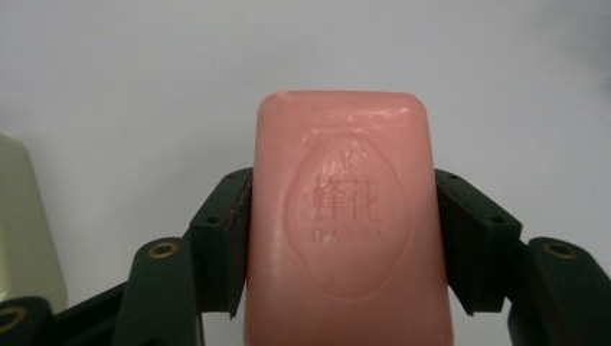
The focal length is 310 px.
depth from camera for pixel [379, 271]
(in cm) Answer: About 8 cm
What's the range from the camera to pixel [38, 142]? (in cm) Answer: About 18 cm
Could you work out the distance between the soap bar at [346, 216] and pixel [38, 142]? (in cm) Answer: About 20 cm
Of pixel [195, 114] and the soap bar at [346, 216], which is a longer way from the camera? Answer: Pixel [195, 114]
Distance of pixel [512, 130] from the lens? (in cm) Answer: About 20 cm
